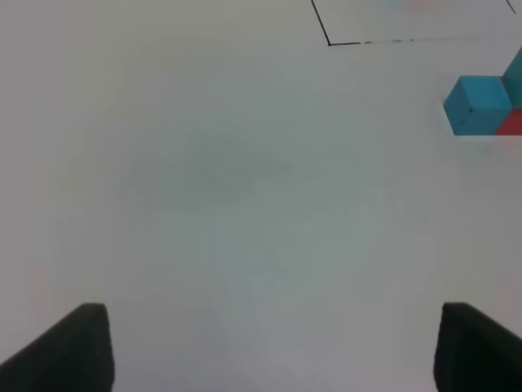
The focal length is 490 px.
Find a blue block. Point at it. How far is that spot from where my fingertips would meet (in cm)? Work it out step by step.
Where the fingertips would meet: at (278, 319), depth: about 12.4 cm
Blue block: at (477, 106), depth: about 40.1 cm
Ahead = object depth - fingertip depth = 40.1 - 12.4 = 27.7 cm
Right of the fingertips: about 16.7 cm
Down from the fingertips: about -10.4 cm
Total distance = sqrt(ahead^2 + right^2 + down^2) = sqrt(27.7^2 + 16.7^2 + (-10.4)^2) = 34.0 cm
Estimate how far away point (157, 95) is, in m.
0.432
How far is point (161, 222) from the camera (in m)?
0.358
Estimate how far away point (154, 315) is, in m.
0.318
